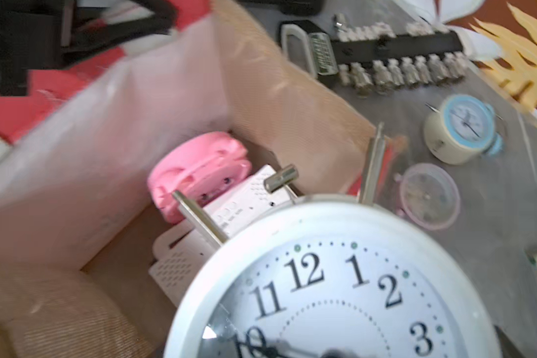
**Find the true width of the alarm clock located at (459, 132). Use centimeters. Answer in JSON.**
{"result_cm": 9.8}

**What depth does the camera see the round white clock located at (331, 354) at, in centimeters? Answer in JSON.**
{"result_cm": 8.2}

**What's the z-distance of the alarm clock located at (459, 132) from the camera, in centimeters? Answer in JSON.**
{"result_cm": 45.6}

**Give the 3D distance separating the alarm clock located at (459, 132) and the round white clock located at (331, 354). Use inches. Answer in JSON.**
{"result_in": 17.0}

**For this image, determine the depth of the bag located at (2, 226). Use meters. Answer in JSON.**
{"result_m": 0.240}

